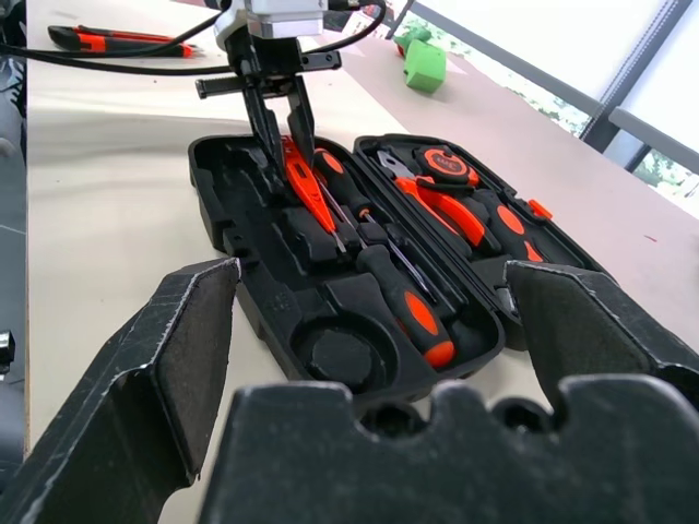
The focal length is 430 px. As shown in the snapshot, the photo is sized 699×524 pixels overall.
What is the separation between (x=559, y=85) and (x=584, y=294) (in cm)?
91.5

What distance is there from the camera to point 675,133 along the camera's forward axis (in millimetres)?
734

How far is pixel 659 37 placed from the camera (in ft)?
2.416

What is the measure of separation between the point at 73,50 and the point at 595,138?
866mm

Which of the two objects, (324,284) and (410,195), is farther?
(410,195)

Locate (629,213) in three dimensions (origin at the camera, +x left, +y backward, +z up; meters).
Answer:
(-0.369, -0.556, 0.060)

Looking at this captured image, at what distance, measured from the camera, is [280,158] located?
32.8 cm

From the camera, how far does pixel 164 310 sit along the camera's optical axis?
2.62 inches

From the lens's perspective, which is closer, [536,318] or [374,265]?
[536,318]

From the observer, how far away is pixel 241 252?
0.261 m

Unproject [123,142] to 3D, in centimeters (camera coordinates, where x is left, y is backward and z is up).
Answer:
(17.6, -34.1, 9.3)

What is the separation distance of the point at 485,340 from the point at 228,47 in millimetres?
270

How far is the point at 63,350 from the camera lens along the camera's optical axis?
0.204 meters

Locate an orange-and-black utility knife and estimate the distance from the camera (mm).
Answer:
(127, 40), 456 mm

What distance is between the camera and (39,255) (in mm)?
240

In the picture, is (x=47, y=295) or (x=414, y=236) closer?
(x=47, y=295)

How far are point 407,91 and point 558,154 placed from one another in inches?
10.04

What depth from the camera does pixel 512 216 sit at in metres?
0.381
